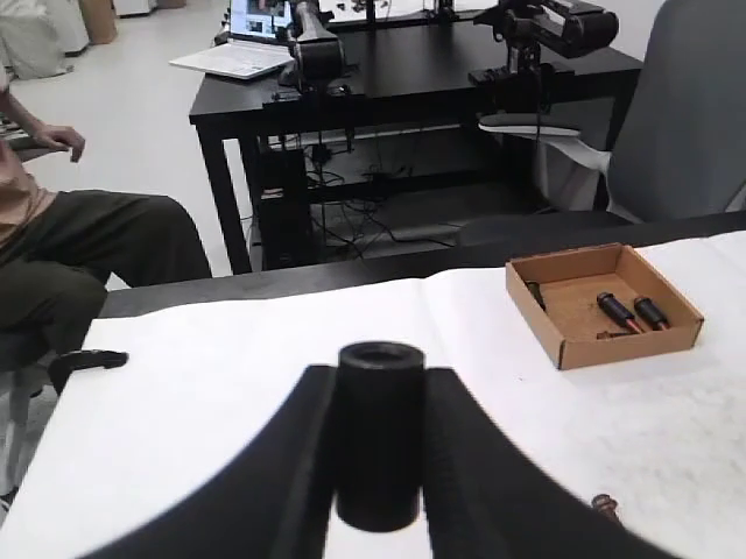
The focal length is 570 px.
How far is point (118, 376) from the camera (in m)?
0.625
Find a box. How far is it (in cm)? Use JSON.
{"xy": [571, 276], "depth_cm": 72.3}
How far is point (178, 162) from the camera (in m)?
2.982
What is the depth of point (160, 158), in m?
3.041
